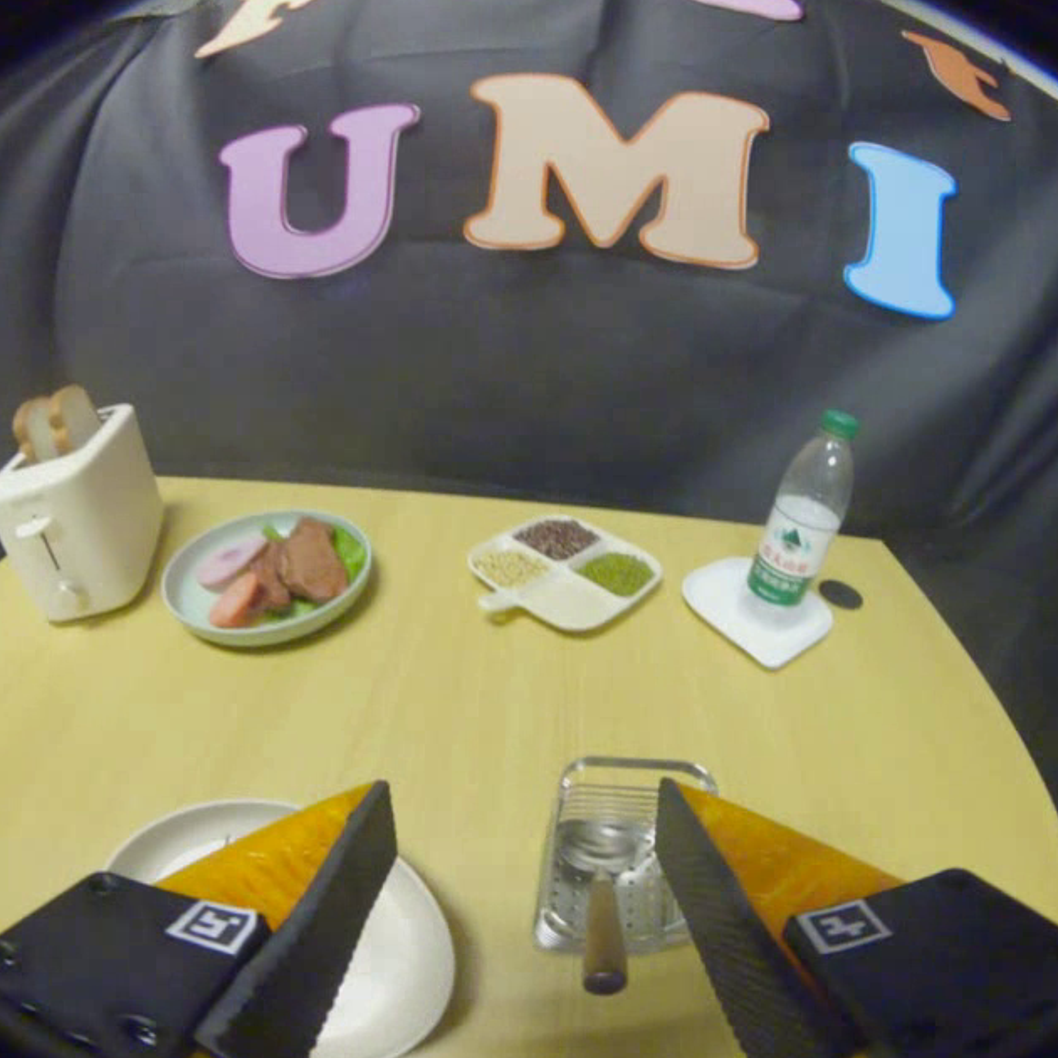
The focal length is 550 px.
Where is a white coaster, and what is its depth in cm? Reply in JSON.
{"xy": [753, 615], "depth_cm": 49.1}
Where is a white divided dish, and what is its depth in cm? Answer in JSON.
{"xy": [568, 576], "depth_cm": 52.4}
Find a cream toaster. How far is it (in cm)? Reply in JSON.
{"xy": [78, 516], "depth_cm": 35.5}
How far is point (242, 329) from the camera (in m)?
0.62
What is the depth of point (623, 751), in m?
0.37
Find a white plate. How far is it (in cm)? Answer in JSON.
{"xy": [398, 974], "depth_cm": 20.4}
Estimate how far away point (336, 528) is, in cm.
55.6
